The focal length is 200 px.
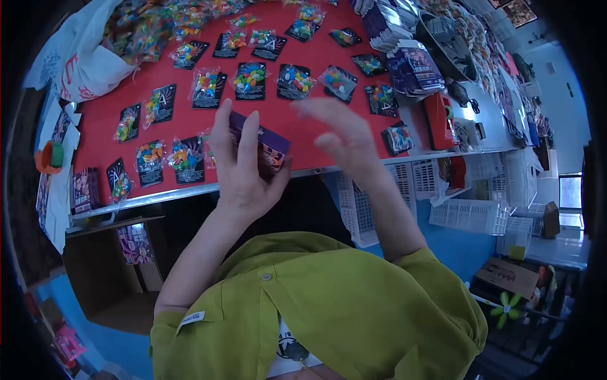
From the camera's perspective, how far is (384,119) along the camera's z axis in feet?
1.297

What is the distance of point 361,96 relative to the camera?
38.7 cm

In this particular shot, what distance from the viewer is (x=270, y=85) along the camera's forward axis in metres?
0.346

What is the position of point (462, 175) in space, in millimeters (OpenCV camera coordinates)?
(987, -90, 876)

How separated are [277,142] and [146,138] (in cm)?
30.7

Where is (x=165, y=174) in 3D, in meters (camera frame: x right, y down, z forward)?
(-0.259, -0.030, 0.310)

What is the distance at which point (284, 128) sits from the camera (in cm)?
35.4

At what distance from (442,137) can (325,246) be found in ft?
1.345

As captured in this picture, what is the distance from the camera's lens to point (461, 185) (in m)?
0.885

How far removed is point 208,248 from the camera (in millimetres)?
236

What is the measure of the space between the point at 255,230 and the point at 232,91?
10.99 inches

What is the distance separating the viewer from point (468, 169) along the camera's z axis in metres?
0.864

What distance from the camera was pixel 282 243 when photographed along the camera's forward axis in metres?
0.339

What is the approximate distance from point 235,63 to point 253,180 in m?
0.298

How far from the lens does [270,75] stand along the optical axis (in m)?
0.345

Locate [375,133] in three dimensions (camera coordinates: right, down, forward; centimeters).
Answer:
(16.6, -12.5, 39.4)

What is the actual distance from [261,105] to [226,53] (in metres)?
0.161
